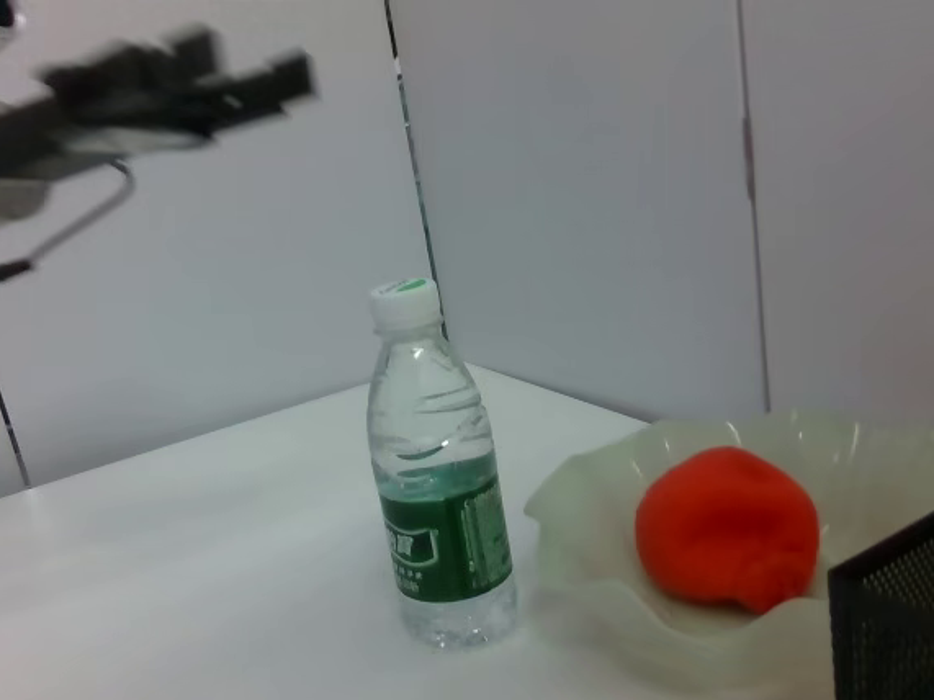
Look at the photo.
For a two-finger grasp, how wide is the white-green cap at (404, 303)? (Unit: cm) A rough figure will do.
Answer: 3
